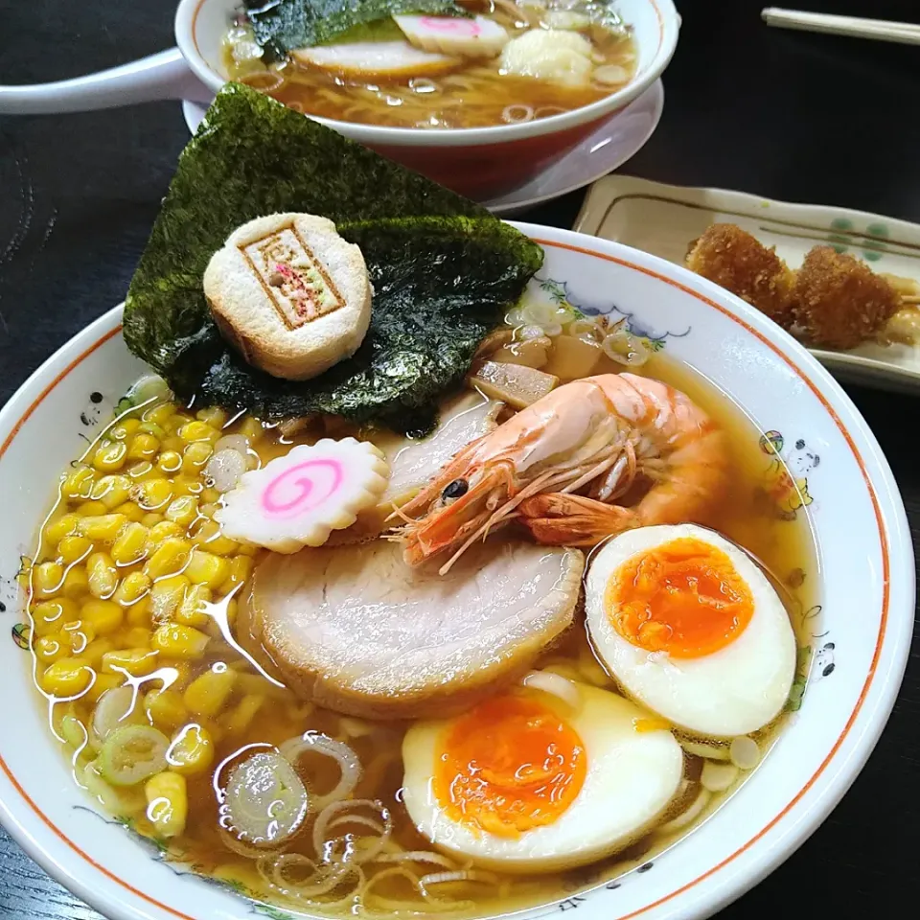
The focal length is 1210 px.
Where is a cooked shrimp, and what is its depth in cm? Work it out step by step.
Pixel: (575, 469)
Endpoints: (400, 515), (719, 431)
Apparent size = √((719 − 400)² + (515 − 431)²) = 330 px
True size ≈ 7.8 cm
Distance from the camera = focal length × true size / apparent size = 1210 × 7.8 / 330 = 28.6 cm
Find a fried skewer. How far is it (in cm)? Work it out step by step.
Pixel: (805, 290)
Endpoints: (690, 250), (916, 325)
Apparent size = √((916 − 690)² + (325 − 250)²) = 238 px
True size ≈ 6.6 cm
Distance from the camera = focal length × true size / apparent size = 1210 × 6.6 / 238 = 33.6 cm
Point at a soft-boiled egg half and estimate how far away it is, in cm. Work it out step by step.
Pixel: (540, 778)
Endpoints: (402, 792), (682, 765)
Apparent size = √((682 − 402)² + (792 − 765)²) = 281 px
True size ≈ 5.7 cm
Distance from the camera = focal length × true size / apparent size = 1210 × 5.7 / 281 = 24.5 cm
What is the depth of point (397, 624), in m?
0.269
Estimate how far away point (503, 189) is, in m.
0.359
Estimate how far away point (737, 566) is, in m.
0.265
